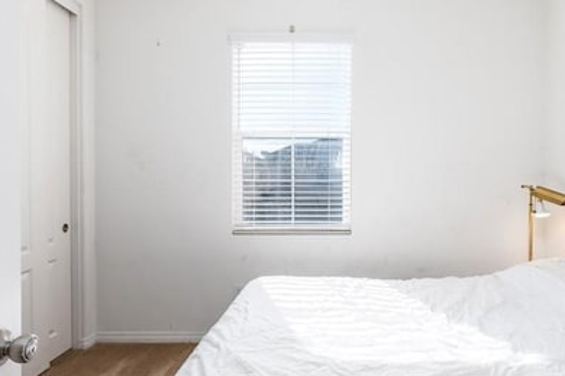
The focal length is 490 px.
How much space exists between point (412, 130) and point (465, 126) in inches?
15.1

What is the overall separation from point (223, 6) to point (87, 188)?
1.58 m

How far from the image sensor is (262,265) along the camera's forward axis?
3.49 metres

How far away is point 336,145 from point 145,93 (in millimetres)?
1399

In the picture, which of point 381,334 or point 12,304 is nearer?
point 12,304

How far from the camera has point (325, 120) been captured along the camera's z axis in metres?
3.46

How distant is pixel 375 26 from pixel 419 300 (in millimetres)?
1954

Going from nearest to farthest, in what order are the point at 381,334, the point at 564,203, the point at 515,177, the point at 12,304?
the point at 12,304, the point at 381,334, the point at 564,203, the point at 515,177

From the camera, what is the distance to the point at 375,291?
2.61 m

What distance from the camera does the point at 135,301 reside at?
359cm

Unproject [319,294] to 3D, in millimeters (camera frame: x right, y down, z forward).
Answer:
(200, 558, 2549)

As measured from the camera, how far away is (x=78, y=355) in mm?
3380

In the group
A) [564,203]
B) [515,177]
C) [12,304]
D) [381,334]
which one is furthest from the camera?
[515,177]

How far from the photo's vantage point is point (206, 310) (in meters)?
3.54

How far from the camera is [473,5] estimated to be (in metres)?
3.29

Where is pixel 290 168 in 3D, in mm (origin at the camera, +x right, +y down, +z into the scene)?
(67, -142, 3511)

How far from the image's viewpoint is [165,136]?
3523 mm

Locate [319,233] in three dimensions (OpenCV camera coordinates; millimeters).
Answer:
(273, 325, 3464)

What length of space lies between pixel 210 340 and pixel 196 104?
2.04m

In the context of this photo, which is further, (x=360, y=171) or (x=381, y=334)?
(x=360, y=171)

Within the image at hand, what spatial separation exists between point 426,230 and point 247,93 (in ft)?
5.29

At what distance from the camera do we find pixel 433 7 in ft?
10.9
